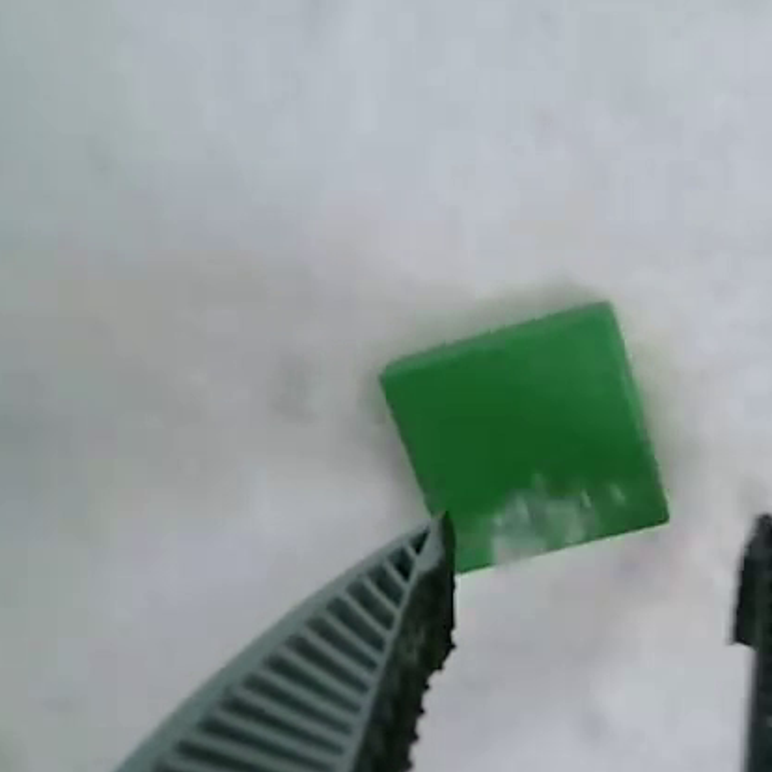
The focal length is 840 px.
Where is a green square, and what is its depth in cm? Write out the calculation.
Pixel: (524, 433)
Endpoints: (415, 475), (642, 407)
Size in the image = sqrt((642 - 415)^2 + (475 - 407)^2) = 237 px
Actual size ≈ 3.6 cm
Depth = focal length * actual size / size in the image = 840 * 3.6 / 237 = 12.8 cm
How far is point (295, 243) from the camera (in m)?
0.13
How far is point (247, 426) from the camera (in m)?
0.14
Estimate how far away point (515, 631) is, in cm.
14.9
